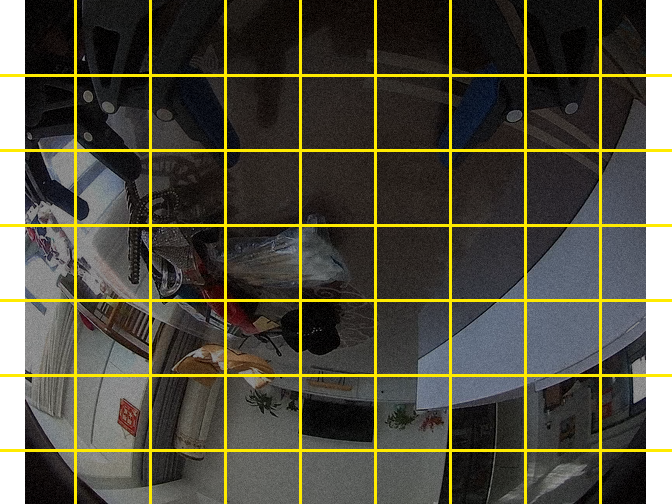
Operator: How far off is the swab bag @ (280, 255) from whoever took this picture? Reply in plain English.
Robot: Its depth is about 5.8 inches.
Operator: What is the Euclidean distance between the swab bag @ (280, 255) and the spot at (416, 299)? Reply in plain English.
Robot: Around 5.1 inches, point to point.
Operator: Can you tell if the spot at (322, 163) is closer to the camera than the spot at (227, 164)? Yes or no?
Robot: no
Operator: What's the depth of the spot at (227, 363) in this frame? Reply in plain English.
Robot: Roughly 58.6 inches.
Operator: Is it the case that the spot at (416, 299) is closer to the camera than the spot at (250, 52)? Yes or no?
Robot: no
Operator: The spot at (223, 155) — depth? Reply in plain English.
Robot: 3.5 inches.
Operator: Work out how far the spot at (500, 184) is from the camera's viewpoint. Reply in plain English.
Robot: The depth is 4.3 inches.
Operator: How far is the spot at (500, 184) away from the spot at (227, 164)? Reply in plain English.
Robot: About 5.5 inches apart.
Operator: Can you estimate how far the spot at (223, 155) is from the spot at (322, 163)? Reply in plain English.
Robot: Close to 2.0 inches.
